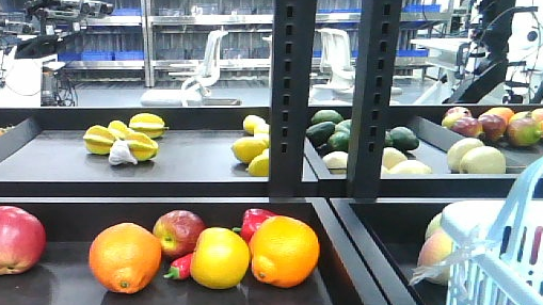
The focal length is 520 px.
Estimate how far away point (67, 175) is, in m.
1.19
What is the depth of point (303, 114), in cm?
82.5
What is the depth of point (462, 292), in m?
0.53
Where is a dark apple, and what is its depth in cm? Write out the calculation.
Location: (11, 235)
Endpoints: (10, 206), (10, 273)
Size in the image = 273 − 206 = 67 px
Real size ≈ 9.4 cm
Depth = focal length × real size ÷ size in the image = 520 × 9.4 ÷ 67 = 73.0 cm
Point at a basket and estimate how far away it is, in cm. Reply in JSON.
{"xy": [499, 298], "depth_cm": 45.9}
